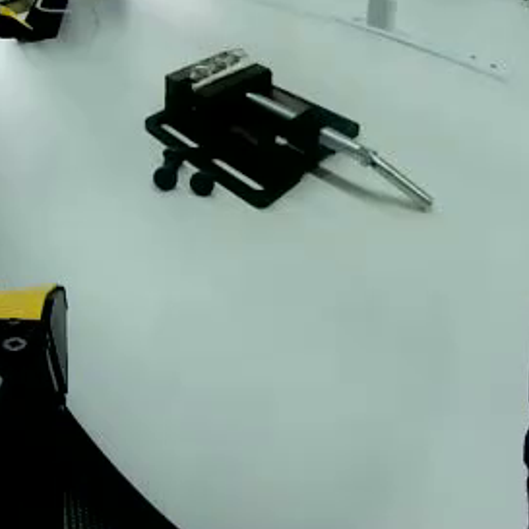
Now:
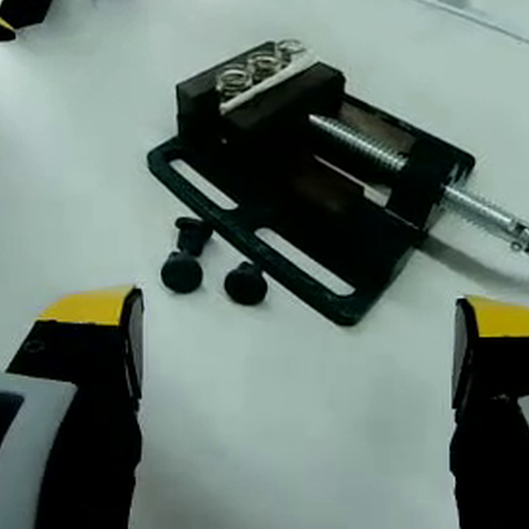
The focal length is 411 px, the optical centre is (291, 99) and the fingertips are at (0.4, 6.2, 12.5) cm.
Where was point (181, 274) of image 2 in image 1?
[165, 176]
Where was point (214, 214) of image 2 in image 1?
[185, 150]
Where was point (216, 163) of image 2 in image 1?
[187, 123]
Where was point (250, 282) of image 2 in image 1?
[205, 182]
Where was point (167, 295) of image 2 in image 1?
[155, 192]
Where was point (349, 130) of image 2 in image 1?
[269, 100]
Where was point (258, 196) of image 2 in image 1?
[212, 140]
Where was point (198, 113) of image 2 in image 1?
[178, 93]
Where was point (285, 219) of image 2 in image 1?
[227, 152]
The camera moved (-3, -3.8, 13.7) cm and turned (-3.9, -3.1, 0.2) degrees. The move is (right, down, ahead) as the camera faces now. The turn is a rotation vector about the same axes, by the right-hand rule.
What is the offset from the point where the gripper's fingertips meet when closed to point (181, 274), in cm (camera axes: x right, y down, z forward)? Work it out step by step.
Same point in image 1: (165, 176)
Lens distortion: too large to triangulate
Depth by eye ≈ 16.4 cm
Right of the camera ≈ -4.8 cm
Down from the camera ≈ 7.6 cm
From the fingertips = (right, down, depth) - fingertips = (-4.8, 7.6, 16.4) - (0.4, 6.2, 12.5) = (-5.2, 1.4, 3.9) cm
If I closed now, would that point be between the fingertips? no
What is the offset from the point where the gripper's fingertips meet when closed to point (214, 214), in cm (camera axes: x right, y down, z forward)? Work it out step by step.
Same point in image 1: (185, 150)
Lens distortion: small
With the camera's turn undone = (185, 150) rotated by (3.9, 3.1, -0.2) degrees = (209, 122)
Disparity in y = 122 - 214 = -92 px
Pixels from centre = 122 - 99 = 23 px
Depth = (focal length * move down - pixels from centre * move ahead) / disparity = (411 * (-3.8) - 23 * 13.7) / (-92) = (-1561.8 - 315.1) / (-92) = -1876.9 / (-92) = 20.4 cm
Right of the camera ≈ -4.0 cm
Down from the camera ≈ 5.9 cm
From the fingertips = (right, down, depth) - fingertips = (-4.0, 5.9, 20.4) - (0.4, 6.2, 12.5) = (-4.4, -0.3, 7.9) cm
If I closed now, would that point be between the fingertips? no
